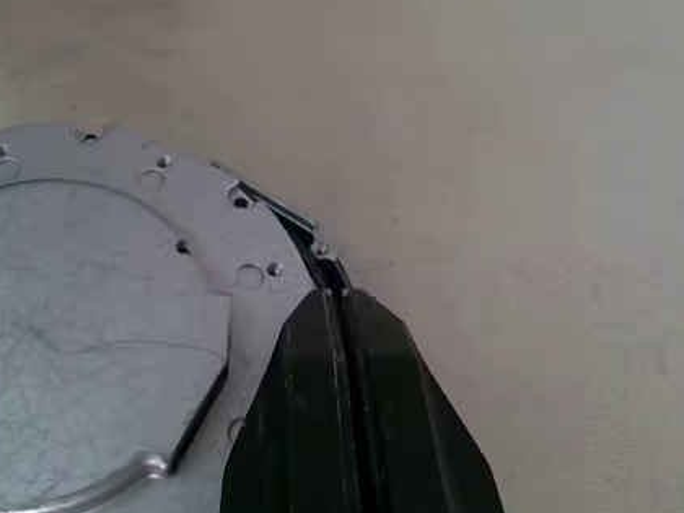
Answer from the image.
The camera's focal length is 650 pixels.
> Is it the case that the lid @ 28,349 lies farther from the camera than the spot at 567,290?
No.
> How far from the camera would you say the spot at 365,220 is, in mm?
The spot at 365,220 sits about 149 mm away.
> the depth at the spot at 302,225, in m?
It's about 0.116 m away.
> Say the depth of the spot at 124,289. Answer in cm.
I'd say 9.4 cm.
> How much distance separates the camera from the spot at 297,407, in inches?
Looks like 2.7 in.
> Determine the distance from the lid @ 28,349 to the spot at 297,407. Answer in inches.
1.7 in or so.
